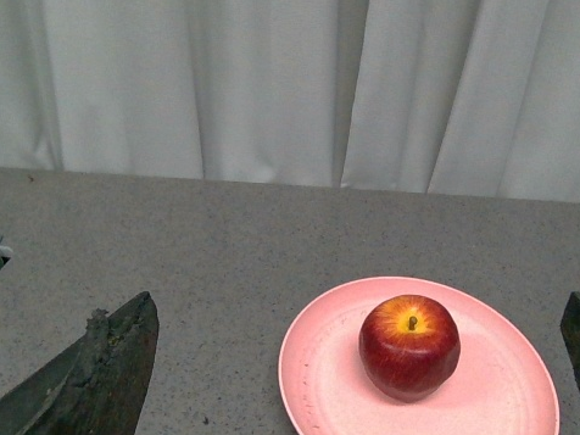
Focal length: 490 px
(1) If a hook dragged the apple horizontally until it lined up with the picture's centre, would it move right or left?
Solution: left
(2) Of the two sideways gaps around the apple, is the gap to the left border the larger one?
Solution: yes
